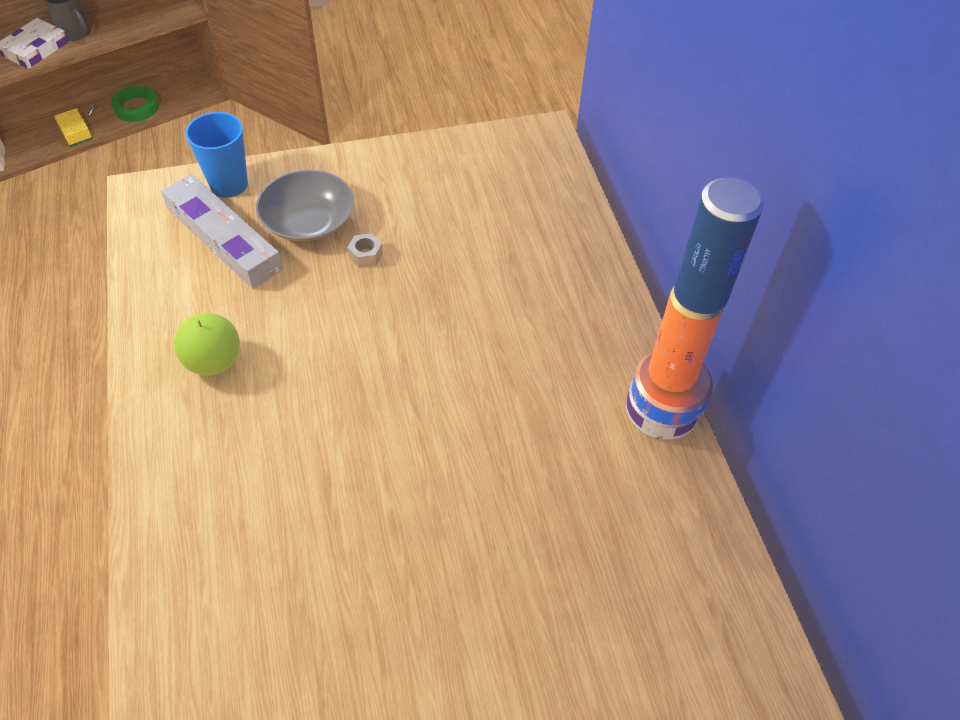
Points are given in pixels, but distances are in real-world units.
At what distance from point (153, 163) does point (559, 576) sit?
5.599 feet

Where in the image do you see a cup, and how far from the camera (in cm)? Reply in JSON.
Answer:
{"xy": [220, 160], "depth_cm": 117.3}

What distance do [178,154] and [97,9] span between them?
0.377 meters

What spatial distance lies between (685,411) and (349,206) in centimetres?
52.3

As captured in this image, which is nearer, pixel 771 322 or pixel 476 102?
pixel 771 322

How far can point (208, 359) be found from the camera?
1.019m

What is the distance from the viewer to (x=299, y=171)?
1.224 metres

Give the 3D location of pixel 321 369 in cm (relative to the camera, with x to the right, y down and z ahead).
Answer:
(-18.8, 1.1, 107.2)

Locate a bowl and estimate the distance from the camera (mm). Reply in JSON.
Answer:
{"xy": [305, 205], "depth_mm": 1225}

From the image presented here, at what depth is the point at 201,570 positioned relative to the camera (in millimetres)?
923

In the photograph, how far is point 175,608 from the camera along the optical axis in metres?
0.900

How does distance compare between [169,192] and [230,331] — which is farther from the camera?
[169,192]

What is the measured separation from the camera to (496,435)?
102.4 centimetres

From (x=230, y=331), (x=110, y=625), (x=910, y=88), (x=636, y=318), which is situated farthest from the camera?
(x=636, y=318)

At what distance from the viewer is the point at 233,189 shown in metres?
1.226

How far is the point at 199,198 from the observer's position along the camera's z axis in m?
1.185

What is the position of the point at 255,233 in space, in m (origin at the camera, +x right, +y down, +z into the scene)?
(-0.286, -0.161, 1.151)

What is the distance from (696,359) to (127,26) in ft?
5.806

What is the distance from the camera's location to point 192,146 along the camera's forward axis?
1.161 metres
